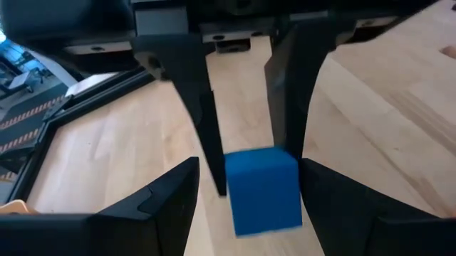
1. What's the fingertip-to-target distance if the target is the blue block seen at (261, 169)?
About 1.3 centimetres.
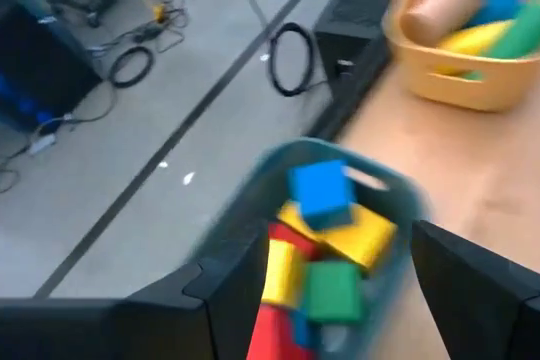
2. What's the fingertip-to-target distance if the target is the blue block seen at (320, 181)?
About 6.5 centimetres.
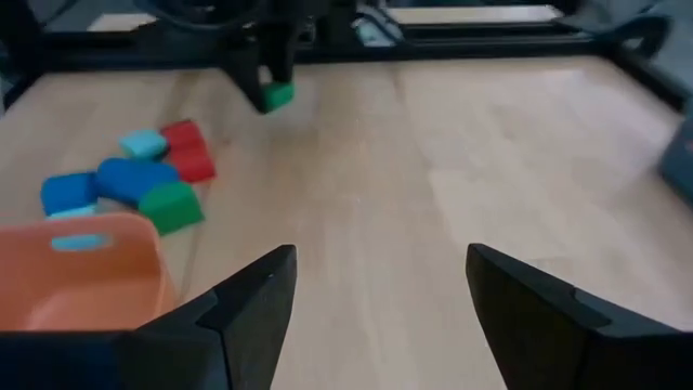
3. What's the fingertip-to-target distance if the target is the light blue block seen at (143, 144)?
About 27.9 centimetres.
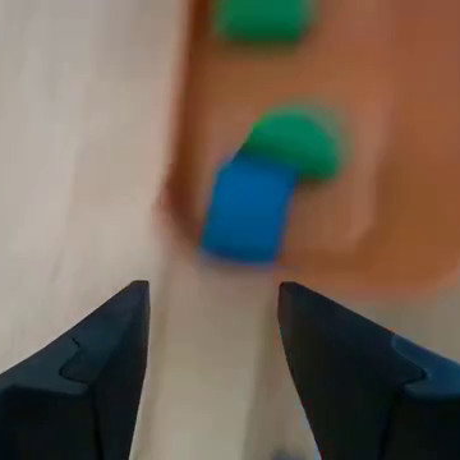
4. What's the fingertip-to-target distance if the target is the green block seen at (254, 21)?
About 12.6 centimetres.
